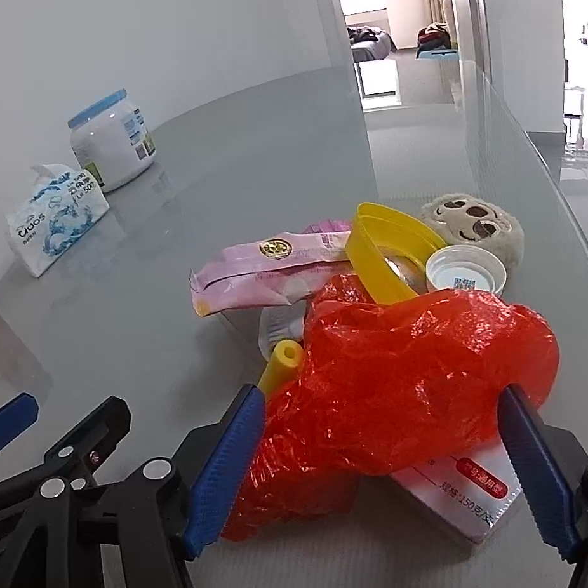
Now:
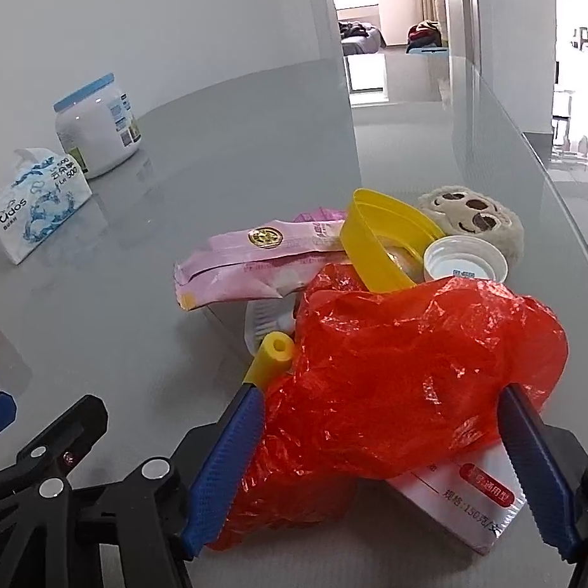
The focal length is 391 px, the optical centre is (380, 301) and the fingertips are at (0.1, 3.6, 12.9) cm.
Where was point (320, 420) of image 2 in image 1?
[323, 419]
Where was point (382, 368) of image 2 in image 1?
[379, 371]
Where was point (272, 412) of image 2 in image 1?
[279, 413]
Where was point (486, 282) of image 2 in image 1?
[477, 292]
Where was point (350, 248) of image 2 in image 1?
[354, 259]
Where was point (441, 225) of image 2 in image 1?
[442, 234]
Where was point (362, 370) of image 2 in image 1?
[361, 372]
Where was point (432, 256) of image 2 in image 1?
[434, 265]
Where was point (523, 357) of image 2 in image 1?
[519, 360]
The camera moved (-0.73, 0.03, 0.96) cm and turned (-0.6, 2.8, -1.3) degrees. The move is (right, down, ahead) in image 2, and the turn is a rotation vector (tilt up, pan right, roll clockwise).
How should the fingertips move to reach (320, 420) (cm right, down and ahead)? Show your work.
Match in image 1: (323, 419)
Lens distortion: small
Without the rotation = (323, 419) rotated by (0.6, -2.8, 1.3) degrees = (301, 414)
Parallax in x = 301 − 320 = -19 px
Pixels from centre = 301 − 380 = -79 px
Depth = (focal length × move right − pixels from centre × move ahead) / parallax = (391 × (-0.73) − (-79) × 0.96) / (-19) = (-285.43 − (-75.84)) / (-19) = -209.59 / (-19) = 11.0 cm
Right of the camera ≈ -1.7 cm
Down from the camera ≈ 3.5 cm
Offset = (right, down, depth) − fingertips = (-1.7, 3.5, 11.0) − (0.1, 3.6, 12.9) = (-1.8, -0.1, -1.9) cm
Between the fingers? yes
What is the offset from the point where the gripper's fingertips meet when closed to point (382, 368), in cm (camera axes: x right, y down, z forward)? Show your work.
Match in image 1: (379, 371)
Lens distortion: small
Without the rotation = (379, 371) rotated by (0.6, -2.8, 1.3) degrees = (358, 367)
Parallax in x = 358 − 382 = -24 px
Pixels from centre = 358 − 380 = -22 px
Depth = (focal length × move right − pixels from centre × move ahead) / parallax = (391 × (-0.73) − (-22) × 0.96) / (-24) = (-285.43 − (-21.12)) / (-24) = -264.31 / (-24) = 11.0 cm
Right of the camera = (x − centre x) × depth / focal length = (382 − 380) × 11.0 / 391 = 0.1 cm
Down from the camera = (y − centre y) × depth / focal length = (368 − 301) × 11.0 / 391 = 1.9 cm
Offset = (right, down, depth) − fingertips = (0.1, 1.9, 11.0) − (0.1, 3.6, 12.9) = (0.0, -1.7, -1.9) cm
Between the fingers? no
